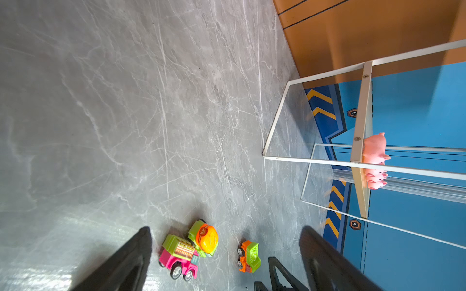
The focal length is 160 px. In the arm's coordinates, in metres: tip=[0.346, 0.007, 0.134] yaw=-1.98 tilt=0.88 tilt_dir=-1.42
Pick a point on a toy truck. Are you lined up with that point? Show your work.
Toy truck: pixel (248, 250)
Spot straight below the gripper: (144, 188)
Gap right in the image ≈ 0.161 m
Gap up in the image ≈ -0.134 m
Image right, in the arm's axes = (cos(yaw), sin(yaw)) = (cos(-1.98), sin(-1.98)) = (-0.398, -0.917)
Image up, in the arm's axes = (-sin(yaw), cos(yaw)) = (0.917, -0.398)
Move = gap right * image right + gap up * image up = 0.161 * (-0.398, -0.917) + (-0.134) * (0.917, -0.398) = (-0.187, -0.094) m
Target = tip + move = (0.346, 0.007) + (-0.187, -0.094) = (0.159, -0.087) m
Length of the move = sqrt((-0.187)^2 + (-0.094)^2) = 0.209 m
Lined up (within 0.02 m)? 0.209 >= 0.02, so no
